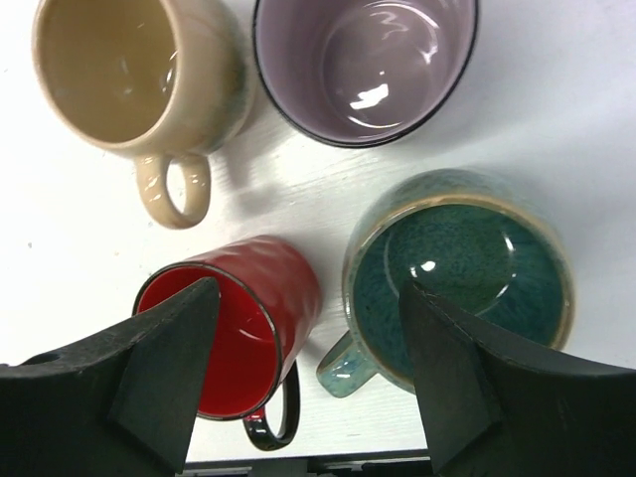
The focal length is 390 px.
[request] How far into the scene is the red mug, counting from the camera? Not visible? Then just say N/A.
[reply] 28.0 centimetres.
[request] Determine the distance from pixel [495, 57] to pixel [340, 87].
[reply] 8.6 centimetres.
[request] Where in the image can you see the beige mug? Not visible? Then just say N/A.
[reply] [125, 65]
[request] Where in the image can you see a teal mug? Not visible? Then just say N/A.
[reply] [461, 279]
[request] Please verify whether the lens is less than 10 centimetres from pixel [532, 174].
[reply] No.
